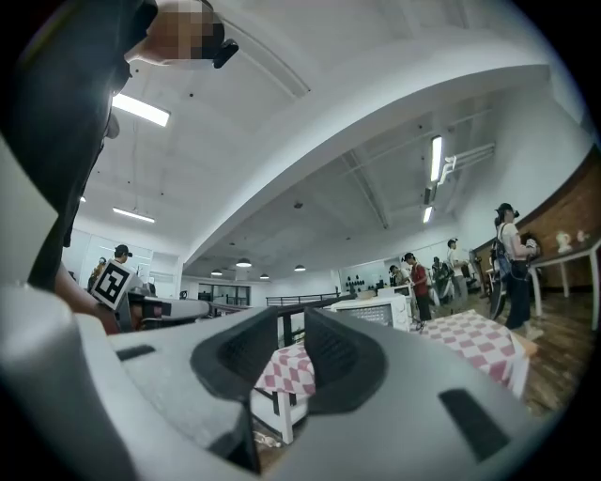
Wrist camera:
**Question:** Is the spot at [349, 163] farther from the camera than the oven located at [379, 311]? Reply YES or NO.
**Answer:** YES

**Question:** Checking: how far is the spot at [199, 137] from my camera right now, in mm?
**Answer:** That's 1864mm.

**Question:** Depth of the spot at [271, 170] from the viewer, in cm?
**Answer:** Depth: 140.3cm.

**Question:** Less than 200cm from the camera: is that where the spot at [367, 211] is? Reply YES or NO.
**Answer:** NO

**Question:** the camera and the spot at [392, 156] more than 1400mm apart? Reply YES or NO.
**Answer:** YES

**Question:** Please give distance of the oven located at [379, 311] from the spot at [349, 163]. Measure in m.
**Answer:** Looks like 2.852m.

